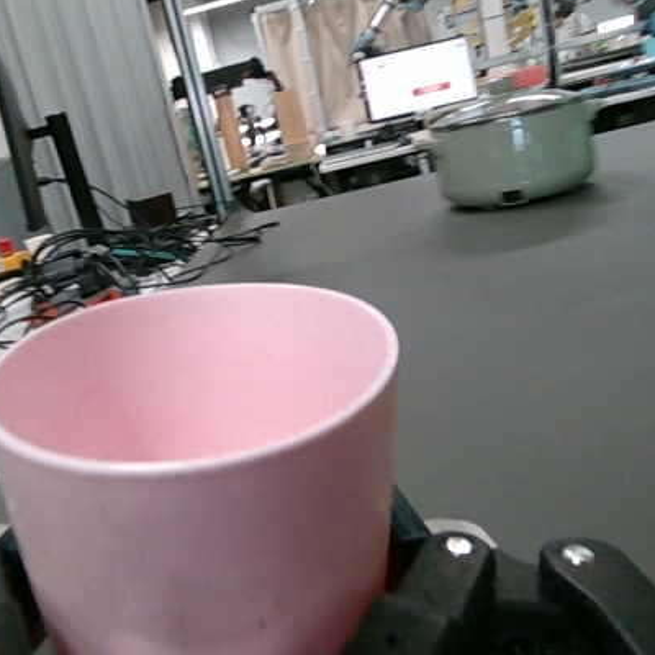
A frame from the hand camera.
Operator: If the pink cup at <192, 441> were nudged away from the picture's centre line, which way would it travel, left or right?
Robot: Left
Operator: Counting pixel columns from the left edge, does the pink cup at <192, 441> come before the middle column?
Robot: Yes
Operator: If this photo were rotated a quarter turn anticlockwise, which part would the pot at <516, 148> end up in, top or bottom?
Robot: Top
